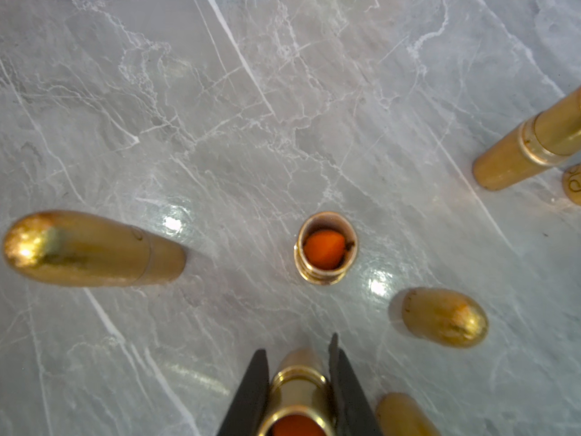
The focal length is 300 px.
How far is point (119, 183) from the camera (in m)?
0.147
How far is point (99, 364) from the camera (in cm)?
12.6
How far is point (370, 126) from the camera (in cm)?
15.3
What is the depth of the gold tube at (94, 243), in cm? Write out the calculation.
Real size ≈ 1.8 cm
Opposite edges: (92, 286), (96, 216)
Size in pixels = sqrt((96 - 92)^2 + (286 - 216)^2) = 70 px
Distance = focal length * real size / size in pixels = 300 * 1.8 / 70 = 7.7 cm
